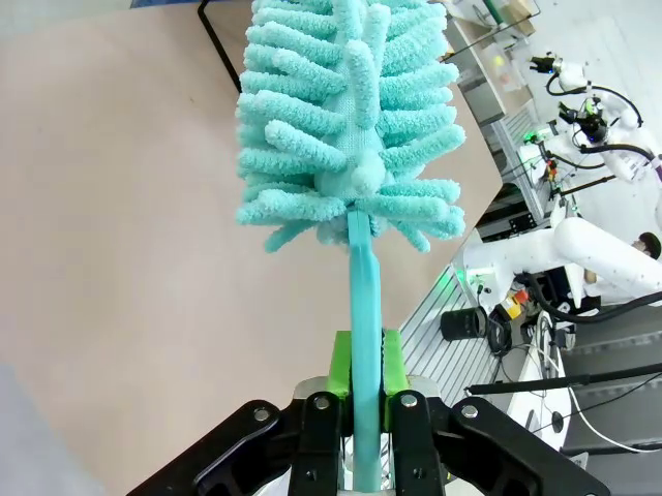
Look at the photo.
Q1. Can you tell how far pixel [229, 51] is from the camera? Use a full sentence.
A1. Measured from the camera, pixel [229, 51] is 474 mm away.

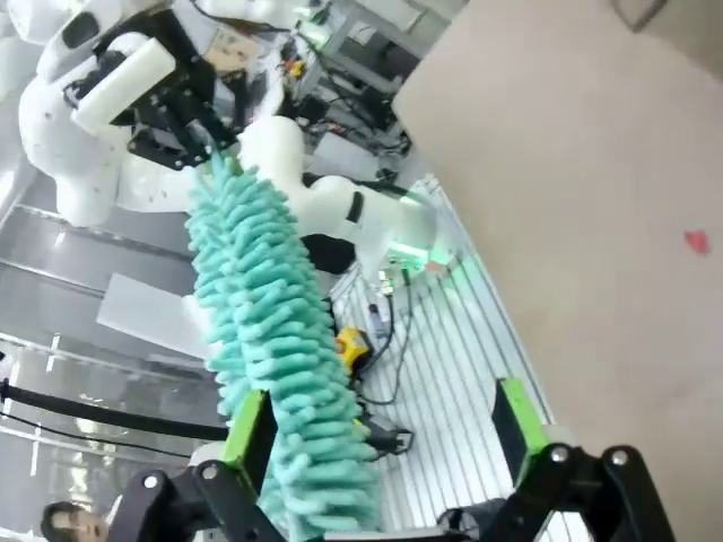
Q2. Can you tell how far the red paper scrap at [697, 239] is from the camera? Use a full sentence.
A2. Measured from the camera, the red paper scrap at [697, 239] is 283 mm away.

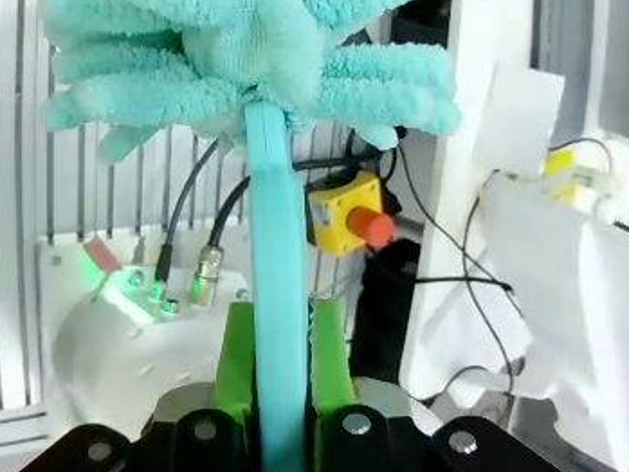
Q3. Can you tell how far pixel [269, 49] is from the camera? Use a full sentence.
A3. Measured from the camera, pixel [269, 49] is 101 mm away.

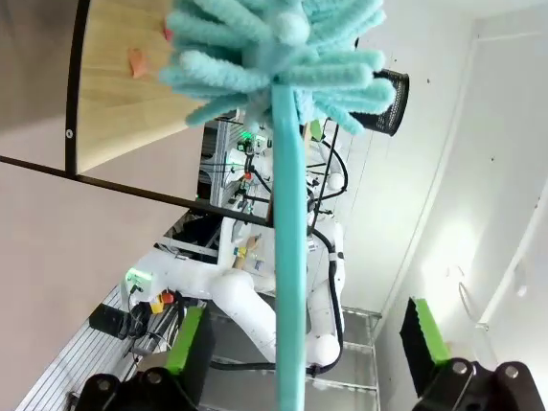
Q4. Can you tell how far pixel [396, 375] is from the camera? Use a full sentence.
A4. Measured from the camera, pixel [396, 375] is 3373 mm away.

